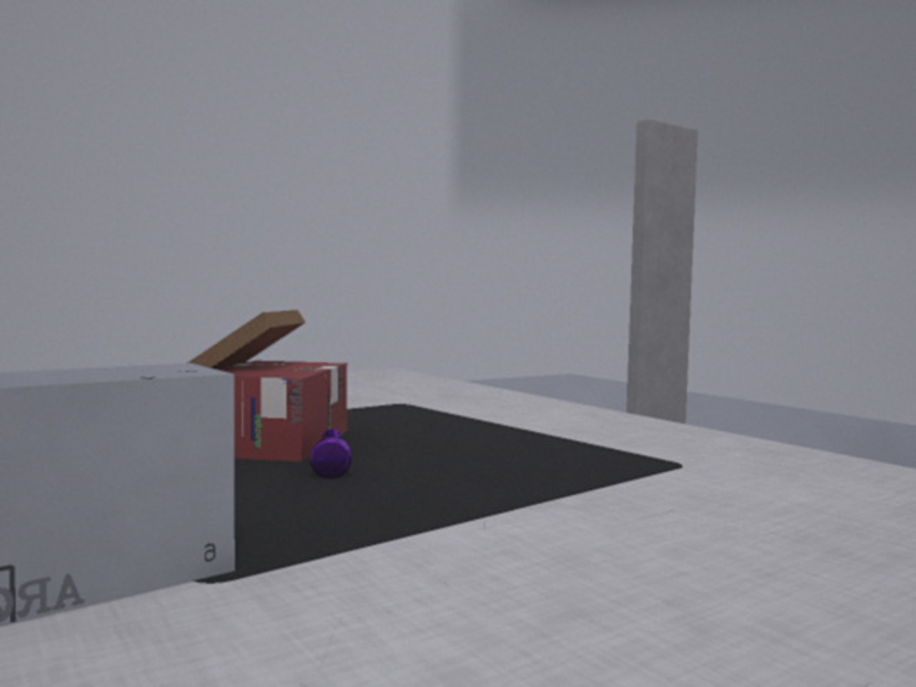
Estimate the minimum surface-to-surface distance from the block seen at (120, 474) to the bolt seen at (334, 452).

roughly 0.104 m

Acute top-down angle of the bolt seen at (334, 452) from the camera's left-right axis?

roughly 81°

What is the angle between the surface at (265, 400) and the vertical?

roughly 0°

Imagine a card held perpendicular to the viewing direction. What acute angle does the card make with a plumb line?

roughly 4°

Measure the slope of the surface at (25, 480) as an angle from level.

roughly 90°

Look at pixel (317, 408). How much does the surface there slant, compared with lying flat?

roughly 90°

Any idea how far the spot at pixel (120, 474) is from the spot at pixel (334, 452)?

roughly 0.171 m

